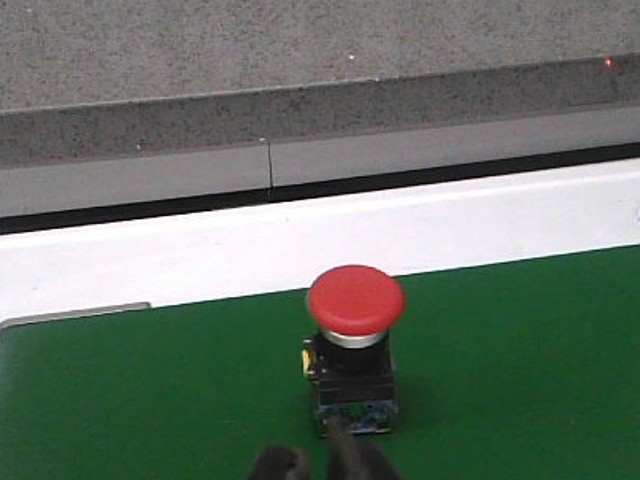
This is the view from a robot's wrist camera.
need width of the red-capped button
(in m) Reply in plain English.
It measures about 0.039 meters.
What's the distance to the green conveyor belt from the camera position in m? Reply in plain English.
0.374 meters or so.
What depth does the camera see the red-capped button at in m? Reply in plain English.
Looks like 0.315 meters.
